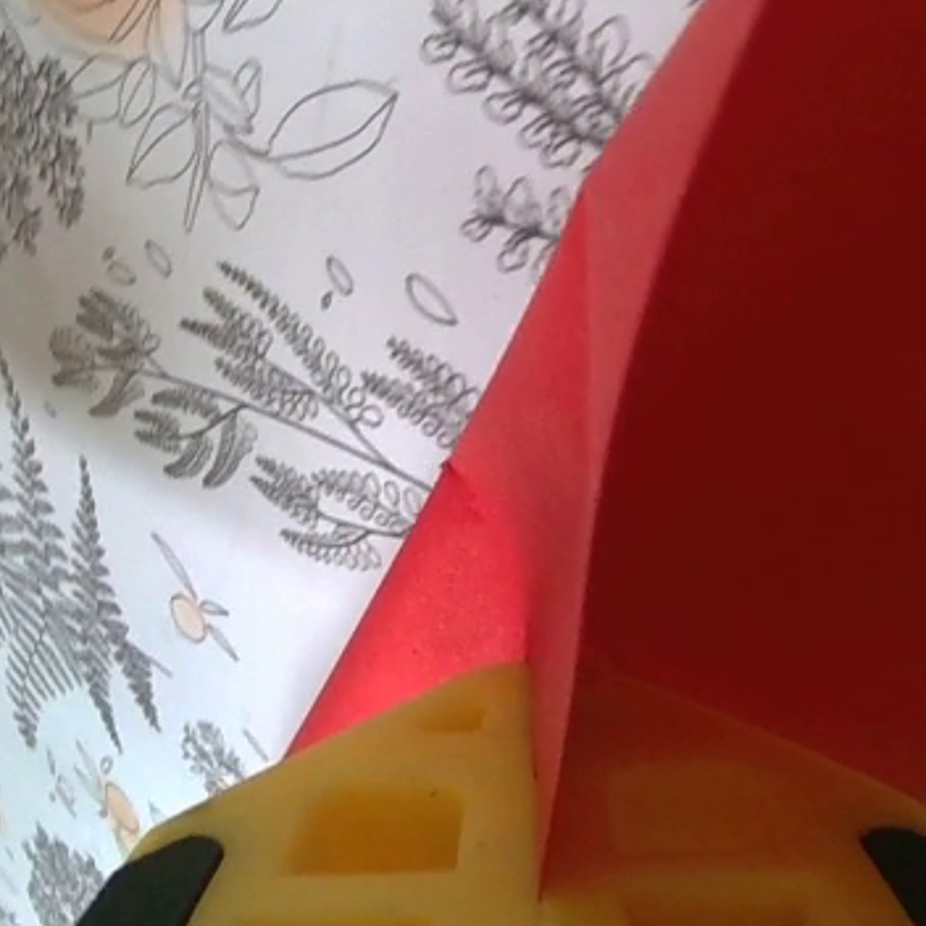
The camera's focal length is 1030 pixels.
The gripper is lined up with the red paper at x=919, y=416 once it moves 3 cm to the right and 3 cm up.
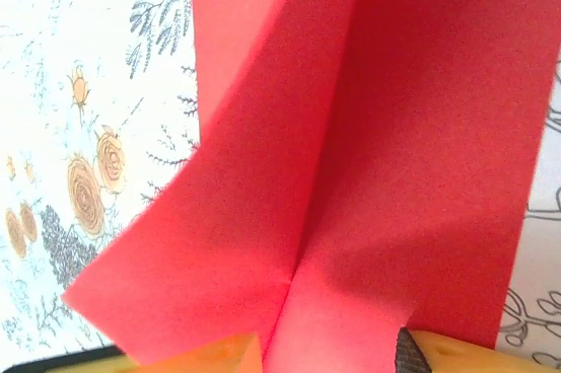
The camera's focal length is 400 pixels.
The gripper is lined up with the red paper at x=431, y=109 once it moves 2 cm to the right and 5 cm up.
